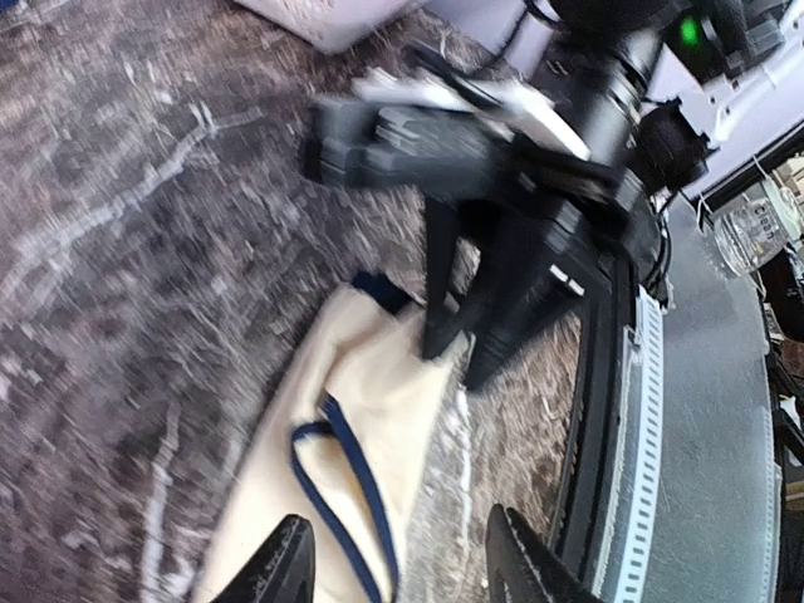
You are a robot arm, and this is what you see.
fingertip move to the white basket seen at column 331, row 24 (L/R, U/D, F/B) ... left: 56 mm, up: 178 mm, forward: 322 mm
